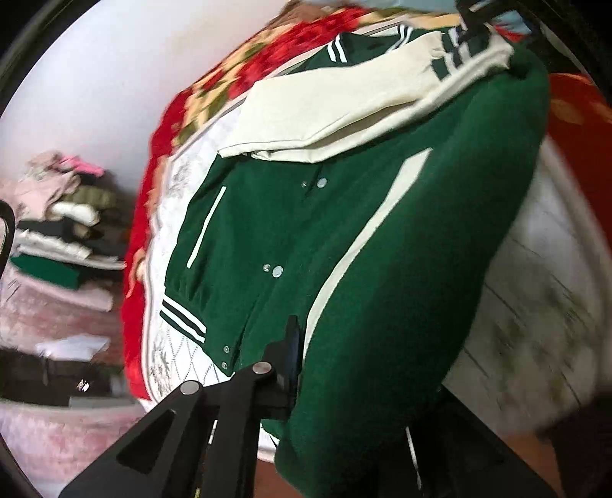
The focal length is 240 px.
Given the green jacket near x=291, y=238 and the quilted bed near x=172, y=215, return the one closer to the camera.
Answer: green jacket
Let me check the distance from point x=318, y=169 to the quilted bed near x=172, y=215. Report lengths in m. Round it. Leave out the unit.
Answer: 0.48
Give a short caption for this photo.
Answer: Gripper folding a varsity jacket
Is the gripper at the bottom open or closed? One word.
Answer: Open
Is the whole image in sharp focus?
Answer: No, the middle is fairly sharp but the edges and background are blurry.
